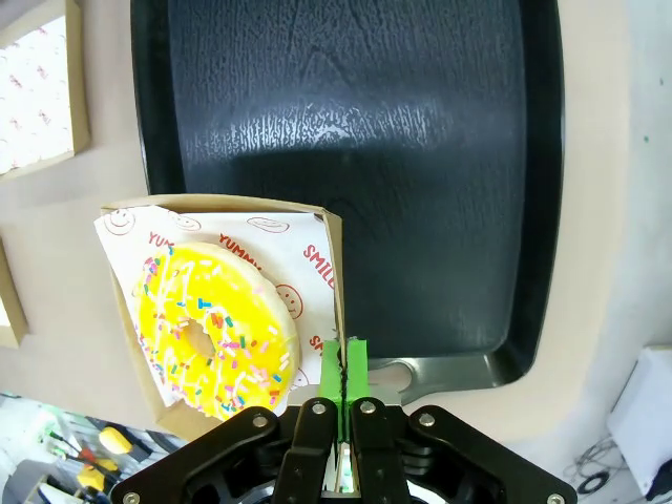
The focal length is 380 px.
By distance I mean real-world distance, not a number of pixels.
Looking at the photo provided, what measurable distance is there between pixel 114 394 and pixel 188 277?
33.5 centimetres

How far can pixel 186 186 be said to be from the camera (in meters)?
0.269

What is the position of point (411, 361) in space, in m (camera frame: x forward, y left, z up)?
(0.311, -0.063, -0.085)

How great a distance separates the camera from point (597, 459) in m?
1.519

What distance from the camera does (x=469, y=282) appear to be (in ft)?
0.923

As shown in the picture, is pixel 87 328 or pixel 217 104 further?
pixel 87 328

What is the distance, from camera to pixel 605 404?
1.371 m

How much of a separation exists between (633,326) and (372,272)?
1.531 metres

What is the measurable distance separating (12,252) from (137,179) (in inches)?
8.58

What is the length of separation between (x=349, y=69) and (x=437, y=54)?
6.0 centimetres

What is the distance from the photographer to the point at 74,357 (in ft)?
1.201

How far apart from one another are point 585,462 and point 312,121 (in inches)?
87.06

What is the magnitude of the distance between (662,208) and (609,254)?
1.248 meters

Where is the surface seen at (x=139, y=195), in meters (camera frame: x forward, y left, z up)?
(0.282, 0.163, 0.054)

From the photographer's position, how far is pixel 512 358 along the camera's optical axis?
0.292 meters

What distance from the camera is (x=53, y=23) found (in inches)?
8.76

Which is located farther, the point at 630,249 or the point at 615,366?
the point at 615,366

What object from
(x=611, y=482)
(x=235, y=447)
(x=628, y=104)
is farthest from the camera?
(x=611, y=482)

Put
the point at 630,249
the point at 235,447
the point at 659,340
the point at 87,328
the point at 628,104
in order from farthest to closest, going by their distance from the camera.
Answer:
the point at 659,340 → the point at 630,249 → the point at 87,328 → the point at 628,104 → the point at 235,447

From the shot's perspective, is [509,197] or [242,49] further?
[509,197]

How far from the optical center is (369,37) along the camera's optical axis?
0.723ft

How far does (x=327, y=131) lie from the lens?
24.7 centimetres

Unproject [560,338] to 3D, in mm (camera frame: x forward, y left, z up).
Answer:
(300, -203, -70)
